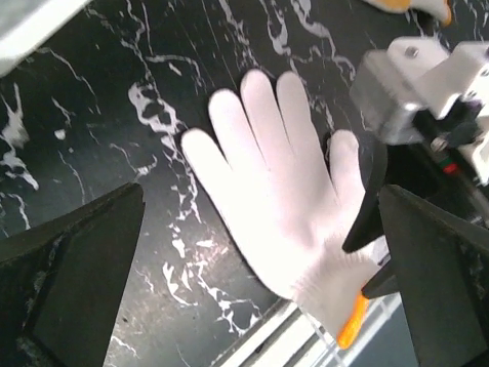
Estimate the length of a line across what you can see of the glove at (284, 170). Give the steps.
Actual size ≈ 18.8 cm
Endpoints: (241, 96), (364, 309)
Size in the image = √((364 − 241)² + (309 − 96)²) = 246 px
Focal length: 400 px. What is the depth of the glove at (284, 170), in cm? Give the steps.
Distance from the camera = focal length × actual size / size in the image = 400 × 18.8 / 246 = 30.6 cm
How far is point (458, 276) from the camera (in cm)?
8.9
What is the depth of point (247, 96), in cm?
31.8
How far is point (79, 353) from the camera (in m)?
0.099
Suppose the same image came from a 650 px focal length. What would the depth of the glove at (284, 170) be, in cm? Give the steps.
Distance from the camera = focal length × actual size / size in the image = 650 × 18.8 / 246 = 49.7 cm
